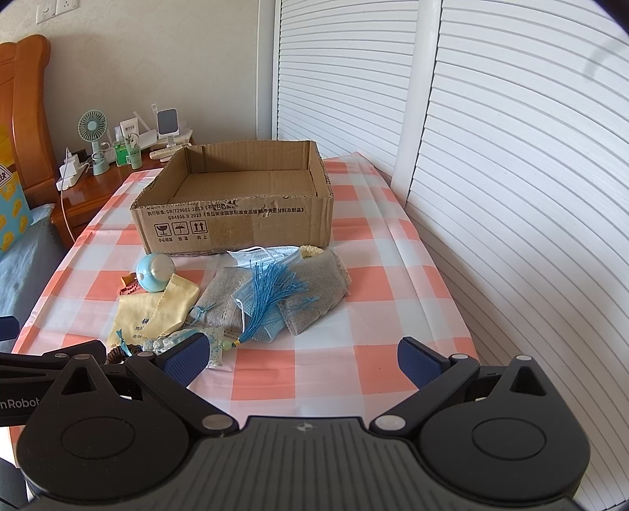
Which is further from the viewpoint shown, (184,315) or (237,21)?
(237,21)

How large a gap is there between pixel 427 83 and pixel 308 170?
0.936 feet

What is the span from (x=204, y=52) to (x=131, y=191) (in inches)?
27.55

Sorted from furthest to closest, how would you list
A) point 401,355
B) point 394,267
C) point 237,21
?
point 237,21 > point 394,267 > point 401,355

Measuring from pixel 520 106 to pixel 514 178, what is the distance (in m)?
0.10

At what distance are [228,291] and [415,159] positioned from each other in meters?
0.39

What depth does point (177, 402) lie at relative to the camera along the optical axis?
0.201ft

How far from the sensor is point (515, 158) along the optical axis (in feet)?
0.98

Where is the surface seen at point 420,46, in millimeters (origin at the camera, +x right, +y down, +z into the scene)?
(191, -370, 354)

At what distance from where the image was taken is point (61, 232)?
1.948 feet

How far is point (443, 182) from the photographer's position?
17.19 inches

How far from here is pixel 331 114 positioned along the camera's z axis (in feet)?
2.38

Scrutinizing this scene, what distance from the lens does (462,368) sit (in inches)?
3.08

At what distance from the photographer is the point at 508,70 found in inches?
9.72

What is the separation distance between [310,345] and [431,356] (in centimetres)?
18.4

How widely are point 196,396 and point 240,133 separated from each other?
1210mm

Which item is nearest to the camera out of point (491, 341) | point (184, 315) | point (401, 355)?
point (401, 355)

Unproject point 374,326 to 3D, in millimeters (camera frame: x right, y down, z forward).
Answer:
(70, 58, 292)

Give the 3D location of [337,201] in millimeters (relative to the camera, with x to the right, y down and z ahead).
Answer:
(54, -113, 479)

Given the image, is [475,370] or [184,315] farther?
[184,315]

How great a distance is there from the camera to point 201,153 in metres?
0.51

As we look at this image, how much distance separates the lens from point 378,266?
0.36 meters
